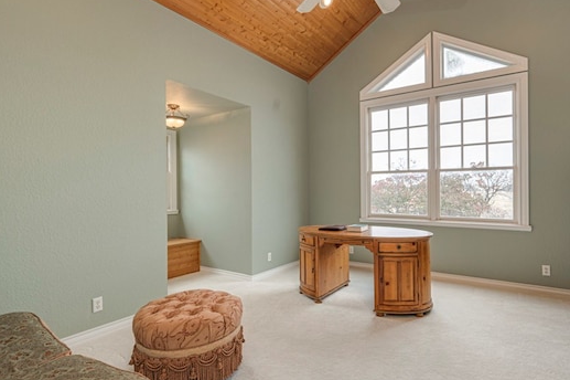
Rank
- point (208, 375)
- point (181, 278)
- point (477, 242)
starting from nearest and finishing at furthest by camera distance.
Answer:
1. point (208, 375)
2. point (477, 242)
3. point (181, 278)

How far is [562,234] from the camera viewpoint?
3509 millimetres

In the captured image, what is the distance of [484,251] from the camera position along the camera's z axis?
3961mm

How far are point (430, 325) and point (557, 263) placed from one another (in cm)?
196

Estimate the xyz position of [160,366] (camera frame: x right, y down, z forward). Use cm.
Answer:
(-74, 105, 198)

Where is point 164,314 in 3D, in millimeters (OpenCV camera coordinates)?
(-776, 810, 2168)

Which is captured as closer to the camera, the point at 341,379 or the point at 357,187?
the point at 341,379

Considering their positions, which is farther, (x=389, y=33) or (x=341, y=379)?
(x=389, y=33)

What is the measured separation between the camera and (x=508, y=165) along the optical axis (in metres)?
3.84

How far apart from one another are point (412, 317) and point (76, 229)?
3.13 meters

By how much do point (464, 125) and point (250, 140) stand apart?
2.86 m

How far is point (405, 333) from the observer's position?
2.75 m

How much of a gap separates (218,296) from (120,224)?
4.46 ft

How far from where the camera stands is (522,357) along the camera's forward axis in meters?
2.26

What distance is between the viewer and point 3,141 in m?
2.52

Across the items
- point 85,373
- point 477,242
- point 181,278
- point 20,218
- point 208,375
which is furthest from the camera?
point 181,278

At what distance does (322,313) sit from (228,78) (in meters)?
3.03

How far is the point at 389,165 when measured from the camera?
15.7 feet

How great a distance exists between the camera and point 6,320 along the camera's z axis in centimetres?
207

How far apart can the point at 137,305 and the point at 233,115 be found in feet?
8.89

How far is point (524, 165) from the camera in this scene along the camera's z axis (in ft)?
12.1

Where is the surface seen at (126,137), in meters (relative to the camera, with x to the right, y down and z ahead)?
(-1.50, -0.50, 3.22)

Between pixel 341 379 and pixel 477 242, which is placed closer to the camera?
pixel 341 379
